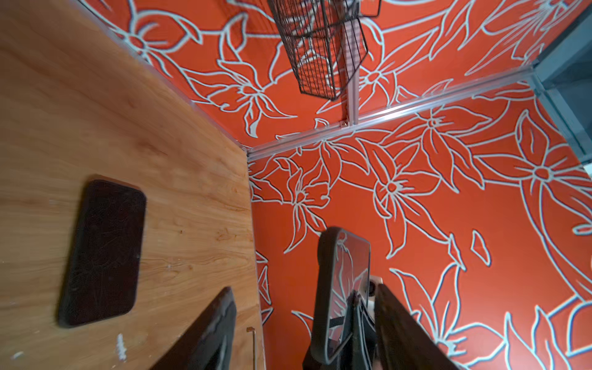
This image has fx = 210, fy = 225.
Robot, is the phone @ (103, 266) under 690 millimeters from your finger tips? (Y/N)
Y.

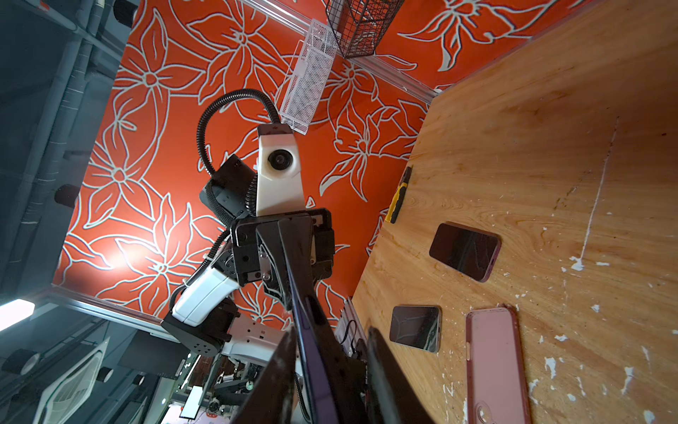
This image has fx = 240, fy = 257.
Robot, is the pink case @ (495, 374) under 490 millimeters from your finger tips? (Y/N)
Y.

